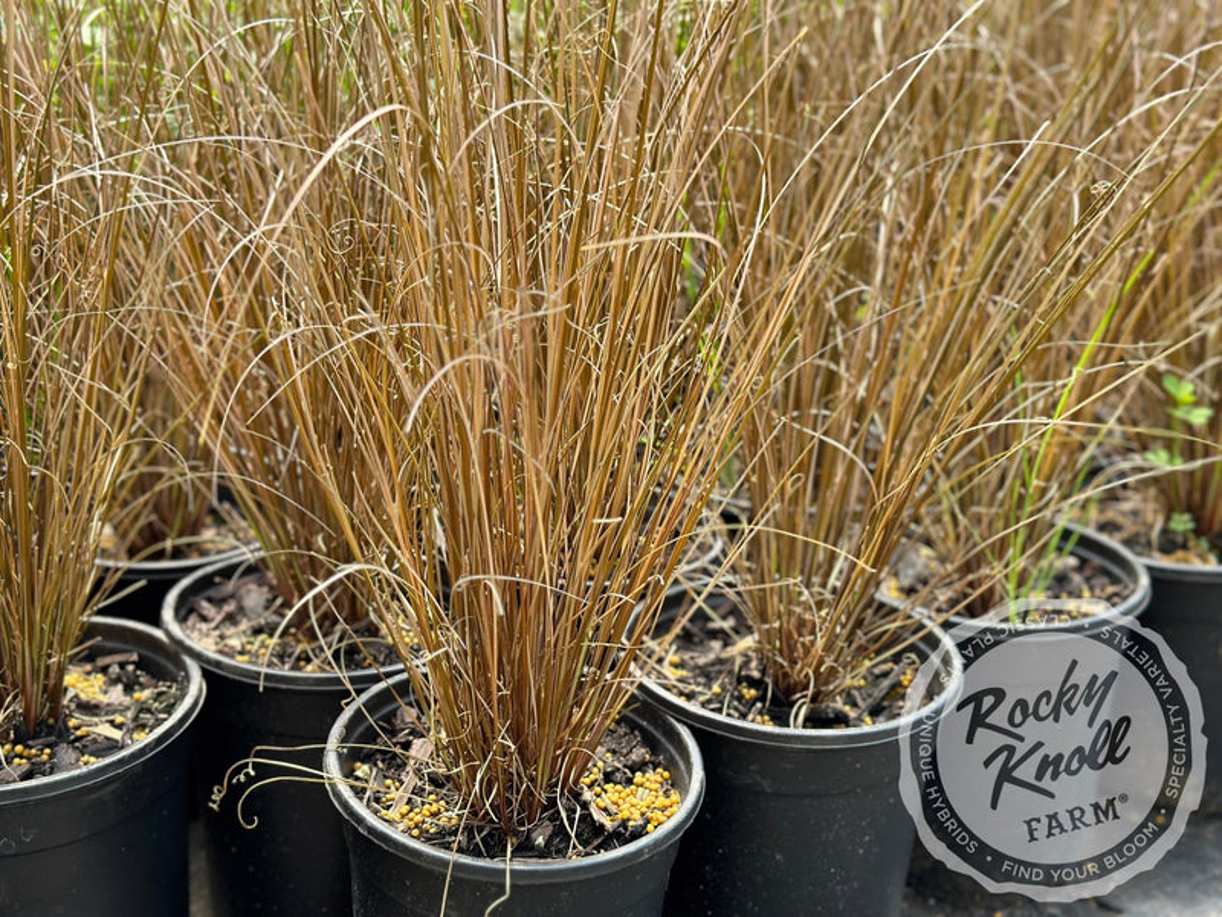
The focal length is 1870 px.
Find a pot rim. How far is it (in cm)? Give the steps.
Location: (497, 865)
Endpoints: (332, 801), (692, 819)
Size in pixels = sqrt((692 - 332)**2 + (819 - 801)**2) = 360 px
Physical size ~ 15.5 cm
Depth = focal length * physical size / size in pixels = 1870 * 15.5 / 360 = 80.5 cm
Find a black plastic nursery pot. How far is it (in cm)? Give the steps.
Location: (1114, 570)
Endpoints: (949, 630), (1141, 564)
Size in pixels = sqrt((1141 - 949)**2 + (630 - 564)**2) = 203 px
Physical size ~ 12.3 cm
Depth = focal length * physical size / size in pixels = 1870 * 12.3 / 203 = 113.3 cm
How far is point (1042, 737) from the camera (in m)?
1.021
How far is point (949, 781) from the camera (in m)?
0.986
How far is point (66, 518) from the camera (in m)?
0.879
